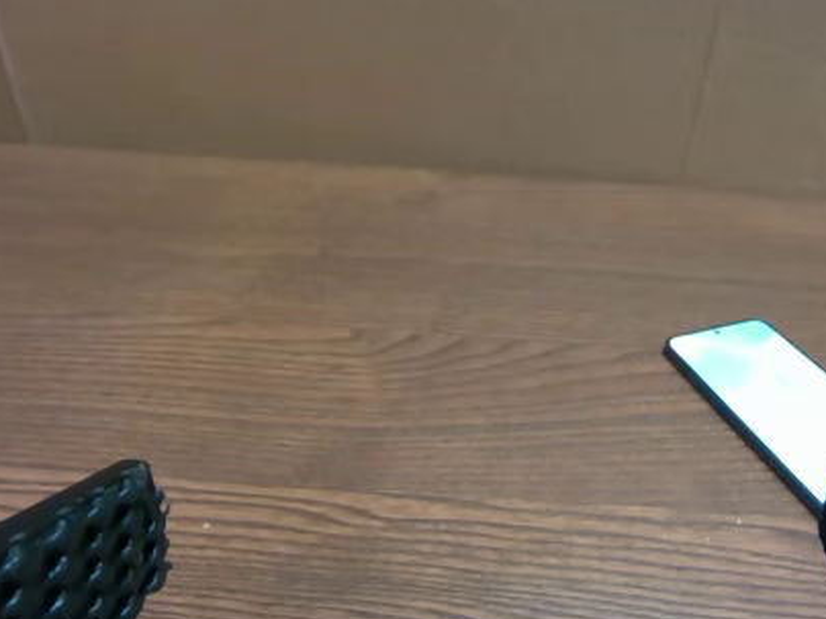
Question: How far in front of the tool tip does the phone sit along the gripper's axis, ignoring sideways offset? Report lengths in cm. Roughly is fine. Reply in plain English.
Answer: The along-axis distance from the fingertips to the phone works out to 21 centimeters.

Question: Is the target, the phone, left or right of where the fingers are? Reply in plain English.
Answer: To reach the phone, the hand has to go right.

